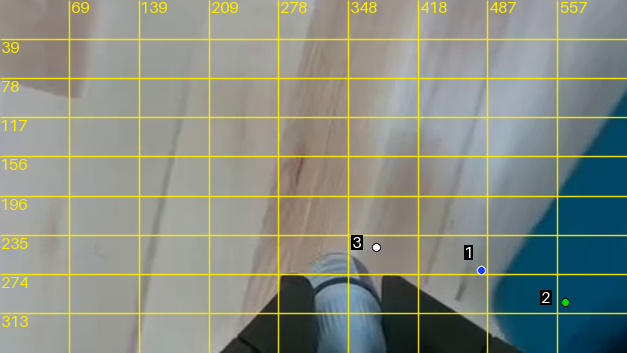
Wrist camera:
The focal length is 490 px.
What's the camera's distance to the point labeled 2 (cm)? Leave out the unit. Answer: 16.5
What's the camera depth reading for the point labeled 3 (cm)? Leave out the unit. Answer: 21.8
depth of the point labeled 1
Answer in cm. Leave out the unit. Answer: 22.0
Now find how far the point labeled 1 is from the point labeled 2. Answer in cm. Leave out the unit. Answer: 5.6
